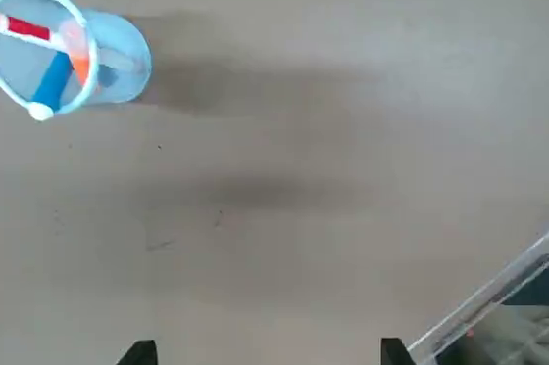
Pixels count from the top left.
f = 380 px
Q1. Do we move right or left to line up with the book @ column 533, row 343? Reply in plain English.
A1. To bring the tool in line with the book @ column 533, row 343, nudge it right.

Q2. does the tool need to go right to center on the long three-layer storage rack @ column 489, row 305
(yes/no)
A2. Yes

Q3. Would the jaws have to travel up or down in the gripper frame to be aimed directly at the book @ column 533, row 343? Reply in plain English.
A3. To aim directly at the book @ column 533, row 343, the end effector must shift, in its own frame, down.

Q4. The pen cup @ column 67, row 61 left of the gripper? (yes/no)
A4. Yes

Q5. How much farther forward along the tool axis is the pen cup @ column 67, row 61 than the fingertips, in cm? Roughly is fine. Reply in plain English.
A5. The remaining forward travel before the fingers are even with the pen cup @ column 67, row 61 is 18 cm.

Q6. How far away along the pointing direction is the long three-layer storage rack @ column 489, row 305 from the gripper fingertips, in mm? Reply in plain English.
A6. Measured along the approach axis, the fingertips are short of the long three-layer storage rack @ column 489, row 305 by 240 mm.

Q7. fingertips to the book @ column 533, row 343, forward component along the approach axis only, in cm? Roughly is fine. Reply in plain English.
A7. The gripper's remaining advance to be level with the book @ column 533, row 343 is 17 cm.

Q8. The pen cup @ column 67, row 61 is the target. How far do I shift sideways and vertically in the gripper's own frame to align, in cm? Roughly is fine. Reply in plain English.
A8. To center the pen cup @ column 67, row 61 on the tool axis, the gripper moves 18 cm to the left and 16 cm up.

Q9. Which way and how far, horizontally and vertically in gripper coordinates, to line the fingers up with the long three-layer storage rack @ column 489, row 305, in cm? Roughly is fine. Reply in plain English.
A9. Aligning the claw with the long three-layer storage rack @ column 489, row 305 in the gripper frame takes 22 cm to the right and 8 cm down.

